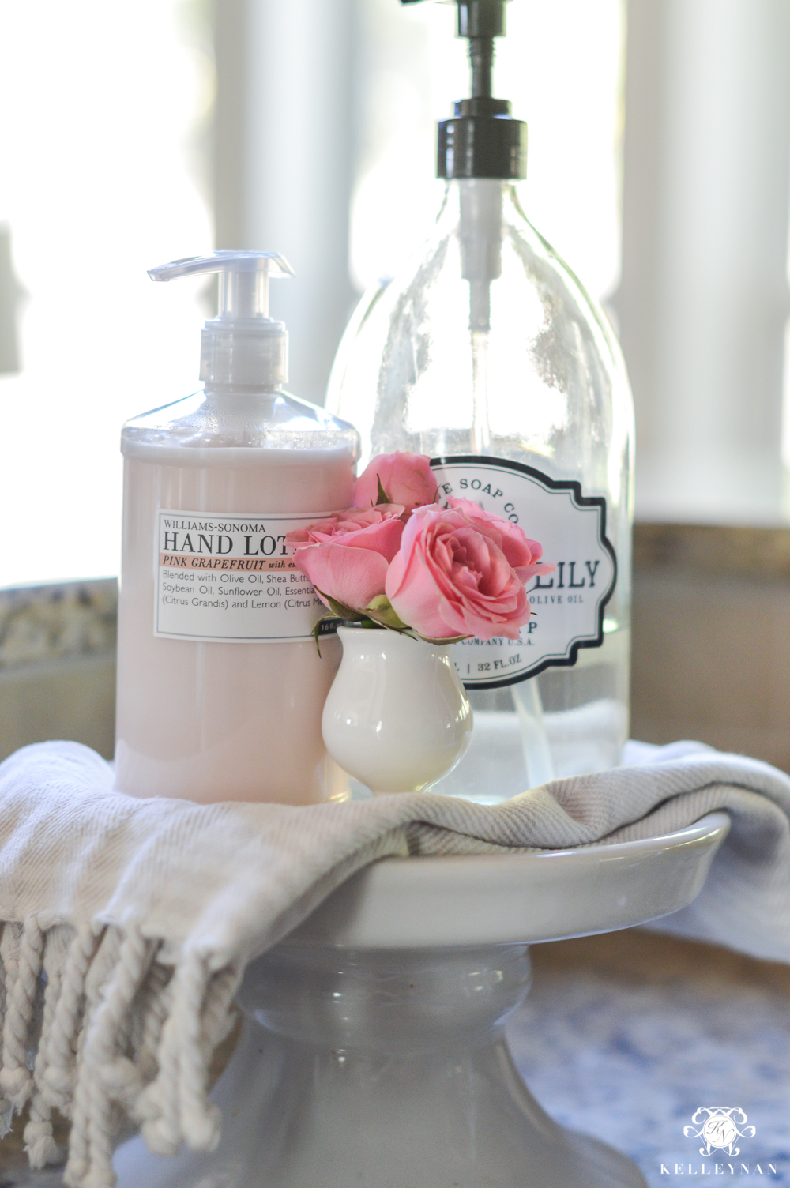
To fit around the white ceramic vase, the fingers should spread 0.046m.
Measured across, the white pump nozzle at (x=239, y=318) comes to 0.047m.
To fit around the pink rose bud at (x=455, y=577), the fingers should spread 0.046m.
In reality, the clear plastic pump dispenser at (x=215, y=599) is 0.061m wide.
